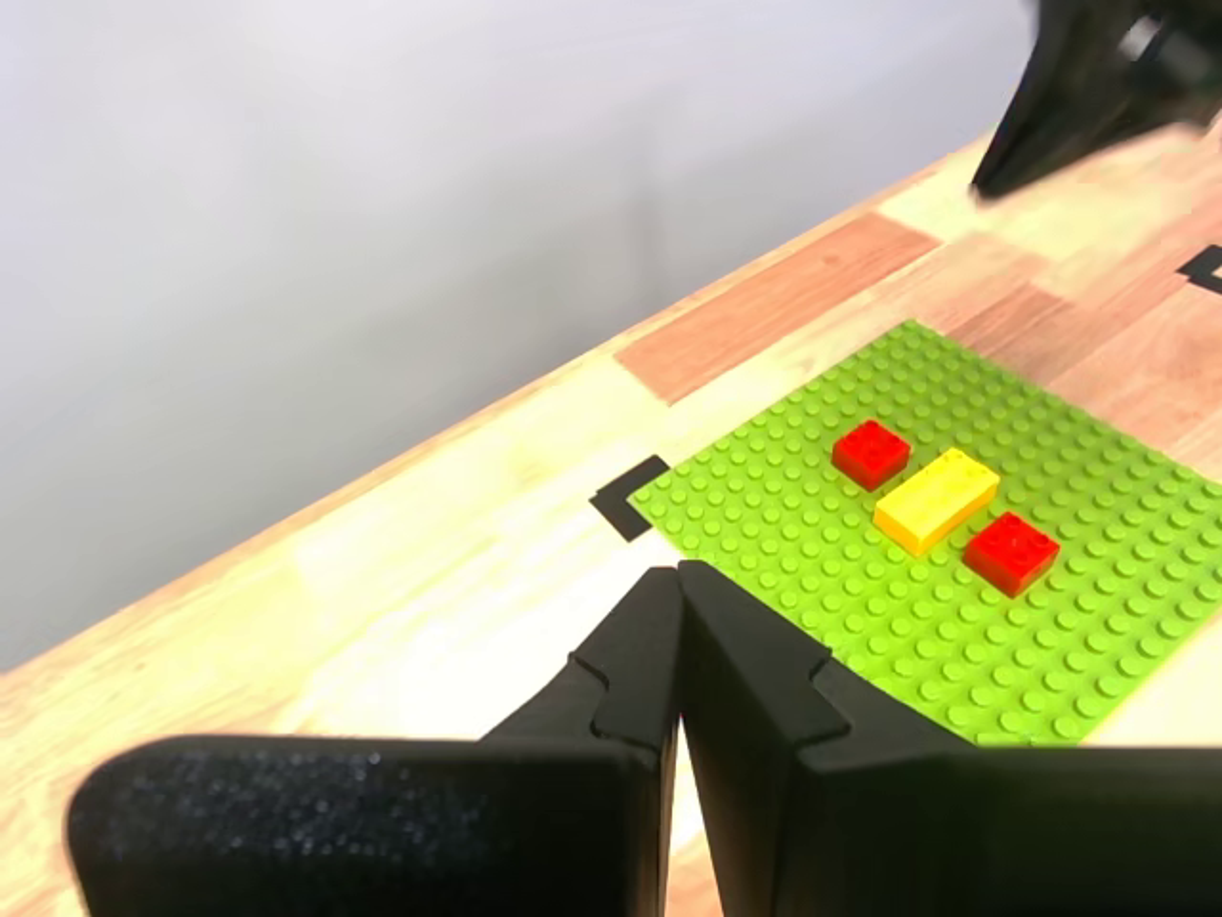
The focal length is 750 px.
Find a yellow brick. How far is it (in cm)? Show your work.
Location: (938, 503)
Edges: (889, 536), (982, 463)
Size in pixels = √((982 - 889)² + (536 - 463)²) = 118 px
Physical size ≈ 7.0 cm
Distance from the camera = focal length · physical size / size in pixels = 750 · 7.0 / 118 = 44.5 cm
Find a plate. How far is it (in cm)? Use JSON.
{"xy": [1070, 631], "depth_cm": 37.2}
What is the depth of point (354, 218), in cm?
94.8
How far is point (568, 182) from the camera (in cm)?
109.7
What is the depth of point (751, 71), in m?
1.168
